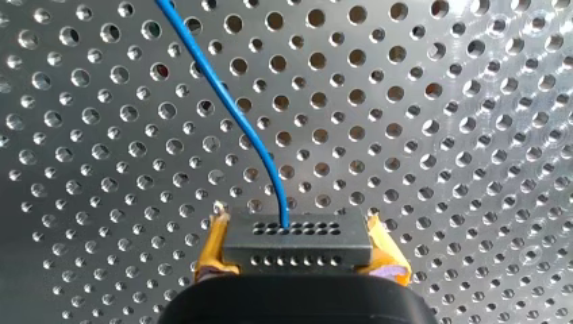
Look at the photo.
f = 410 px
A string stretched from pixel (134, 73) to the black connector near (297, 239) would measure 14 cm.
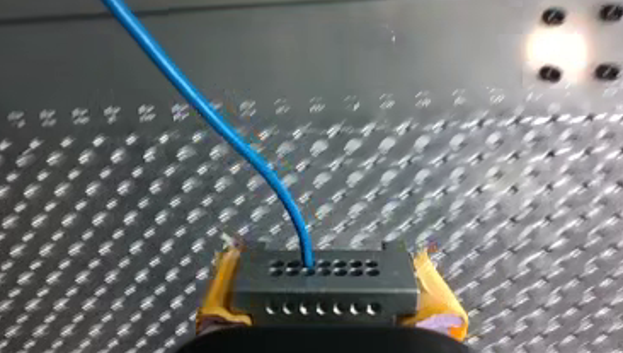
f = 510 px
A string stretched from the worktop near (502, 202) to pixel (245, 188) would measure 15 cm.
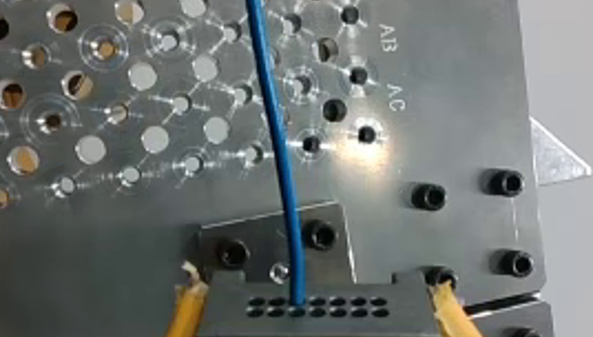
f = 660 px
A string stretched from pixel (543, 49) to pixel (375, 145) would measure 10 cm.
